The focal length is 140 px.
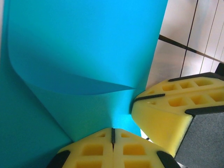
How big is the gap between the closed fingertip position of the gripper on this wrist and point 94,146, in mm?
24

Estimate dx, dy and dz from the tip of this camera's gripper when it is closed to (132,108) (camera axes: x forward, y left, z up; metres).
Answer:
(0.010, -0.015, 0.017)

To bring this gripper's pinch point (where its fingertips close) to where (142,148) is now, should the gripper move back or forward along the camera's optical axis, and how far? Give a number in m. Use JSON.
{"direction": "back", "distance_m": 0.025}

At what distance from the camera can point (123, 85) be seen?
0.094 metres

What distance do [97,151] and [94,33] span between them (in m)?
0.061

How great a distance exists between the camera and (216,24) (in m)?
0.248

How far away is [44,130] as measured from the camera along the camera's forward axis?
6.1cm

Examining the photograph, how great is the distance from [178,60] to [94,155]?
0.134 metres

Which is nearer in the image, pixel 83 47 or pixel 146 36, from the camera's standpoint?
pixel 83 47

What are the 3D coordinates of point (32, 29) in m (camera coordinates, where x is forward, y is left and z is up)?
(0.049, 0.028, 0.020)

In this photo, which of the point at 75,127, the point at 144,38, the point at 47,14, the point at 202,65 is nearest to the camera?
the point at 47,14

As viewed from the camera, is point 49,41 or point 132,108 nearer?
point 49,41

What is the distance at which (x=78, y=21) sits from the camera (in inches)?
2.38

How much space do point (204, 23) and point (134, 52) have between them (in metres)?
0.168

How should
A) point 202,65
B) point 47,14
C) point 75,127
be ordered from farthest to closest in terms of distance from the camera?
point 202,65 → point 75,127 → point 47,14

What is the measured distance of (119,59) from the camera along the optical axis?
86mm

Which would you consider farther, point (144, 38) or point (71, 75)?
point (144, 38)

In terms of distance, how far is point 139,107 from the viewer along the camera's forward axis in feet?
0.320

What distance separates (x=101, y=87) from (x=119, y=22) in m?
0.038

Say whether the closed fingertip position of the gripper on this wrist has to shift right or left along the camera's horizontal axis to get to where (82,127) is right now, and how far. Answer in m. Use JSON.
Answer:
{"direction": "left", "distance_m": 0.017}

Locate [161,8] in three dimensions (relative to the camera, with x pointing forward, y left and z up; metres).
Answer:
(0.103, -0.038, 0.057)

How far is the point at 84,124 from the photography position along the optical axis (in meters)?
0.077

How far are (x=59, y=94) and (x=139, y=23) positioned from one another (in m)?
0.066

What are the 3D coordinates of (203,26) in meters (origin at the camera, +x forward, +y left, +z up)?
(0.194, -0.130, 0.083)

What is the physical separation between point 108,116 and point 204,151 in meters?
0.061

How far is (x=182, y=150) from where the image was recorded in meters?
0.084

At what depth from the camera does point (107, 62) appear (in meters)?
0.079
